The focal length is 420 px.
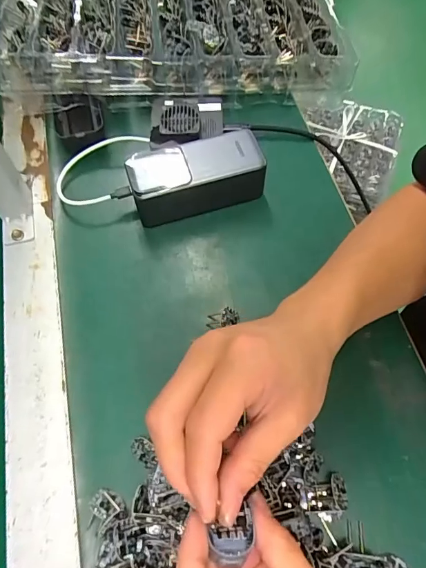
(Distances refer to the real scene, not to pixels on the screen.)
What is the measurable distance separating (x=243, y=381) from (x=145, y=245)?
0.233 m

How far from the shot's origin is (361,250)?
0.317 meters

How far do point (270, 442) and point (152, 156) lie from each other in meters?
0.285

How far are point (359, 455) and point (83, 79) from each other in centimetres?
44.0

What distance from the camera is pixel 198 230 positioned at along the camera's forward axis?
1.359 ft

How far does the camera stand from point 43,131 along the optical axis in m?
0.467

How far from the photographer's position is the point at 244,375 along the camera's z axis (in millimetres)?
203

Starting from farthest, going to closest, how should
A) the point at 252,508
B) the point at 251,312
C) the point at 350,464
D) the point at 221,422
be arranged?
the point at 251,312
the point at 350,464
the point at 252,508
the point at 221,422

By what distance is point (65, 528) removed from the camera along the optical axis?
1.010 ft

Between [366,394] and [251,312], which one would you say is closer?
[366,394]

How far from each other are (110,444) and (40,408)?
64mm

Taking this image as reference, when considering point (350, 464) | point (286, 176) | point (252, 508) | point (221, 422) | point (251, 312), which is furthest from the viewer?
point (286, 176)

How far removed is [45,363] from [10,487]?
3.70 inches

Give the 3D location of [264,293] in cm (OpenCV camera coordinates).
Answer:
(4.8, 0.9, 38.8)

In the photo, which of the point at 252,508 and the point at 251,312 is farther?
the point at 251,312

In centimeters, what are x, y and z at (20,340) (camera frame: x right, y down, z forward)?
(-16.8, 4.9, 36.6)

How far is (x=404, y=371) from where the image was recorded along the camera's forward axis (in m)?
0.353

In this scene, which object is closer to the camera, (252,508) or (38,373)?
(252,508)

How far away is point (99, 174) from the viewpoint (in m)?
0.449

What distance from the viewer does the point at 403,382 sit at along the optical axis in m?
0.349

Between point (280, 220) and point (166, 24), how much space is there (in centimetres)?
26.5

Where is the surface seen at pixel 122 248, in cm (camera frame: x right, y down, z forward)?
(-8.8, -3.5, 40.5)

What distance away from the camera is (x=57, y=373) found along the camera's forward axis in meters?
0.354
